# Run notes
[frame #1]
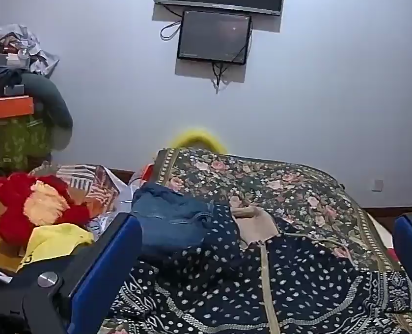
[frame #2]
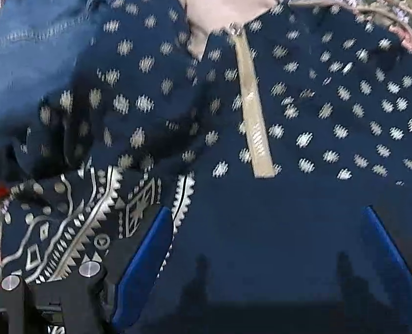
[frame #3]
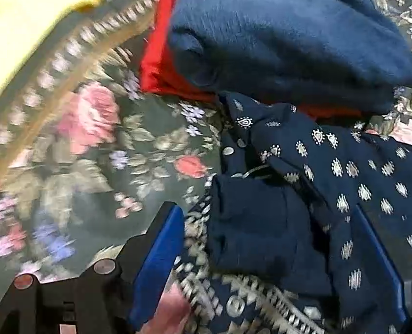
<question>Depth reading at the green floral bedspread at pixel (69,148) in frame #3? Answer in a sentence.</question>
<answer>The camera is separated from the green floral bedspread at pixel (69,148) in frame #3 by 19 cm.</answer>
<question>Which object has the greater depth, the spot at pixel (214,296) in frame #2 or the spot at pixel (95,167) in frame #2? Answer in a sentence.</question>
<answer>Between the spot at pixel (214,296) in frame #2 and the spot at pixel (95,167) in frame #2, the object deeper in the scene is the spot at pixel (95,167) in frame #2.</answer>
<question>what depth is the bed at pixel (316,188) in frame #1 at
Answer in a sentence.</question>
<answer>Looking through the camera, the bed at pixel (316,188) in frame #1 is about 97 cm away.</answer>
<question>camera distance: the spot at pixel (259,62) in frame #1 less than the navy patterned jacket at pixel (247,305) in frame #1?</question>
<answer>No</answer>
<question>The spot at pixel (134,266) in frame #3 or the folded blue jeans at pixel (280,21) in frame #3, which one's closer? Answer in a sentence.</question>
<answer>Comparing the folded blue jeans at pixel (280,21) in frame #3 and the spot at pixel (134,266) in frame #3, the smaller distance from the camera belongs to the spot at pixel (134,266) in frame #3.</answer>
